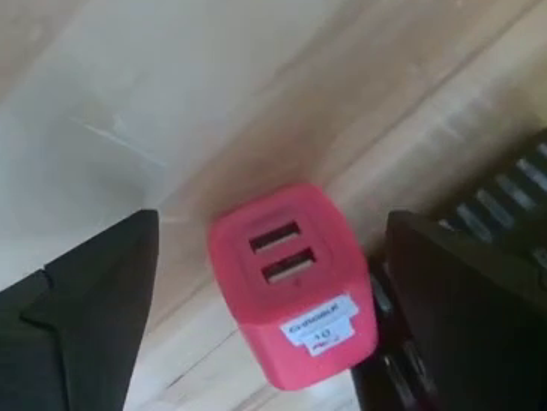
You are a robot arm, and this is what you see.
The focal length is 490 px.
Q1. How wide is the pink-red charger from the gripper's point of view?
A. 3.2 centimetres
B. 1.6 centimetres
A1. A

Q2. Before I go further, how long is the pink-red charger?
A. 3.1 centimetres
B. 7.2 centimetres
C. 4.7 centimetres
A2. C

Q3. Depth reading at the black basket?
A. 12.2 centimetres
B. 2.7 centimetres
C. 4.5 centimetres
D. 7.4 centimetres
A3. A

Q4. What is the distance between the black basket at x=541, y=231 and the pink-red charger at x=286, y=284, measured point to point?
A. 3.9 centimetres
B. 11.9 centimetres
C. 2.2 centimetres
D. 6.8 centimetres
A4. D

